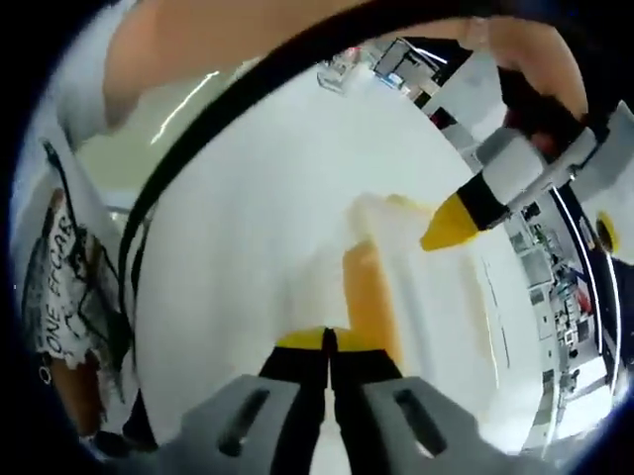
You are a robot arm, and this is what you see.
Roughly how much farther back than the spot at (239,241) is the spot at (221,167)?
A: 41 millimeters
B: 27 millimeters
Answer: B
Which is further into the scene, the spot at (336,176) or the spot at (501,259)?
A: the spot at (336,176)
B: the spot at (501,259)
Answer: B
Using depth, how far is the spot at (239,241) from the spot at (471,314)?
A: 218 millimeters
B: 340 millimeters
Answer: B
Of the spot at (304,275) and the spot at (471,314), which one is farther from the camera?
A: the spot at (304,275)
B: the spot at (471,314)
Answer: B
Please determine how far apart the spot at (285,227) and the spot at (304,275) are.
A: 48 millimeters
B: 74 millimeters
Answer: A
